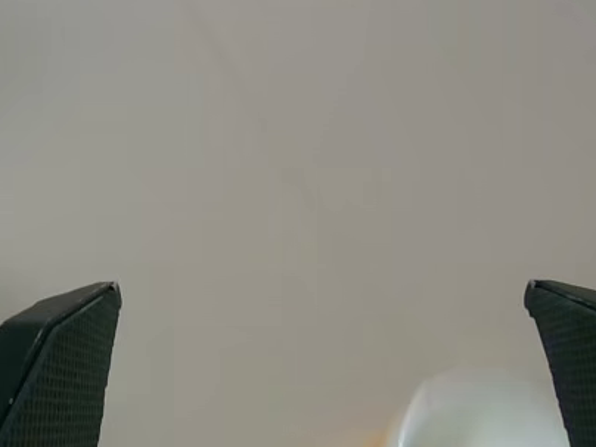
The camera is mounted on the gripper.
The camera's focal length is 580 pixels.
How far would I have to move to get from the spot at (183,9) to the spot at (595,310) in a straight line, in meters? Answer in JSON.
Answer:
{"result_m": 0.350}
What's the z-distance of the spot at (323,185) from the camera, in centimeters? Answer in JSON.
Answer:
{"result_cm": 34.8}
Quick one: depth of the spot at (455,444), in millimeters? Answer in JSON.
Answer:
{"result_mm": 223}
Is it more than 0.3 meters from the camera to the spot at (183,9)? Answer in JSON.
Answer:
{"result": true}
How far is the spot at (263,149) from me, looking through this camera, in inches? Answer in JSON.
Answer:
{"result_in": 13.6}
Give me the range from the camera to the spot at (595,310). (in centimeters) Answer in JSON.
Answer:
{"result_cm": 8.6}
